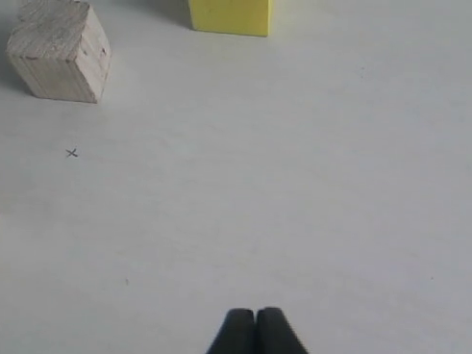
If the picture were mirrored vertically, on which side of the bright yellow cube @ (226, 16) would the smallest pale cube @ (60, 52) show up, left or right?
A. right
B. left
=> B.
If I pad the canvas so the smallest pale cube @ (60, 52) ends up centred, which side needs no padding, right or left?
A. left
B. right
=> B.
